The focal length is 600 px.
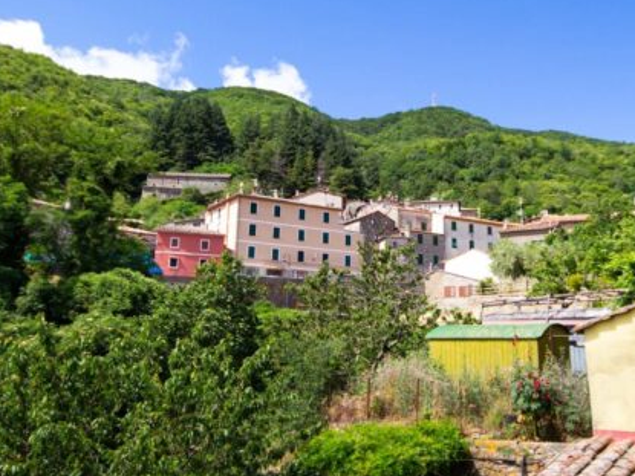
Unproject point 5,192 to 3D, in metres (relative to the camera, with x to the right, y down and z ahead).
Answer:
(-12.23, -1.88, 25.41)

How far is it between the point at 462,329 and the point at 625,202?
195 ft

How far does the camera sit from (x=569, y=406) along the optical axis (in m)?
11.6

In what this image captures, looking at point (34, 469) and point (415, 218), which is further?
point (415, 218)

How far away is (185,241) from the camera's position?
168 feet

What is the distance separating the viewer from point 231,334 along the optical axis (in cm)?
2281

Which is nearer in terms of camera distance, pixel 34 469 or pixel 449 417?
pixel 34 469

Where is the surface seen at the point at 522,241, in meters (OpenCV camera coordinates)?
(20.37, 0.29, 57.56)

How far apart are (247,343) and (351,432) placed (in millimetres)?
11523

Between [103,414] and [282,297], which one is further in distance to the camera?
[282,297]

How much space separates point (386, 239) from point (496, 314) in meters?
26.3

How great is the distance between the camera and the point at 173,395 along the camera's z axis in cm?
883

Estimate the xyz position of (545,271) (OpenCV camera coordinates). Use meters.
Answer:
(12.38, 1.81, 31.42)

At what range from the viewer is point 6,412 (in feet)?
28.4

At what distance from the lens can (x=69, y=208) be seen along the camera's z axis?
28.9 metres

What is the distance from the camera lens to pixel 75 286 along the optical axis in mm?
25370

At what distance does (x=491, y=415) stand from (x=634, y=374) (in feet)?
13.8

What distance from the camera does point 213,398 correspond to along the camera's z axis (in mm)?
8988

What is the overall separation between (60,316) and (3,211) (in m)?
4.58

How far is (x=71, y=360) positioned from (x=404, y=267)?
15241 mm

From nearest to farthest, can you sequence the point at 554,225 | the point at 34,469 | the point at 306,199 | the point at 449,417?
1. the point at 34,469
2. the point at 449,417
3. the point at 554,225
4. the point at 306,199

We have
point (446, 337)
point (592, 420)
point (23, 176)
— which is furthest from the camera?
point (23, 176)

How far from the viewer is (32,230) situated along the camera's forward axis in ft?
85.3
